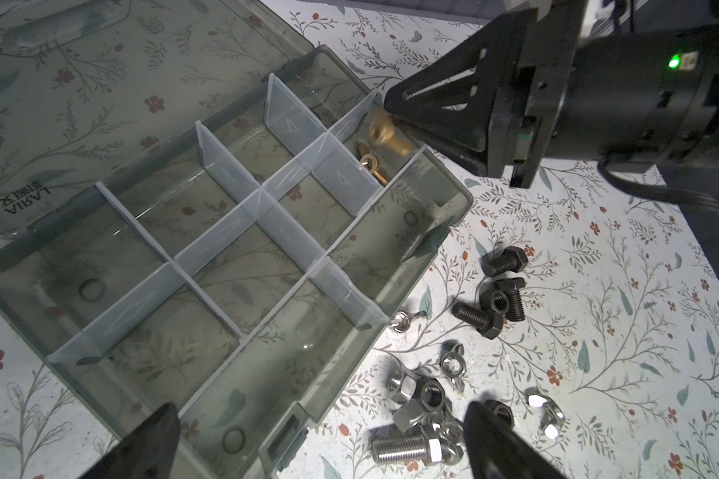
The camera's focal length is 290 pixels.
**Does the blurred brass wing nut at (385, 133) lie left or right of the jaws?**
Right

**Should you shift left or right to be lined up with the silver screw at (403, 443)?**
Right

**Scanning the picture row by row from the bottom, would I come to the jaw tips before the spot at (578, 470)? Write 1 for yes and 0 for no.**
0

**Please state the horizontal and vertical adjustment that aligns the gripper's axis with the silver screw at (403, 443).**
Right: 0.063m, down: 0.129m

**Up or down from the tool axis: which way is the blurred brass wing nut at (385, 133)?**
Up

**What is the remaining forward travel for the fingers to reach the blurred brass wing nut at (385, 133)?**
0.187m

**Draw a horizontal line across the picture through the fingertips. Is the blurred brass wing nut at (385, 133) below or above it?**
Above

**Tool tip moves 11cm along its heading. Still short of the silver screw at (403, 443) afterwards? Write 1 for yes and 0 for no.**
0

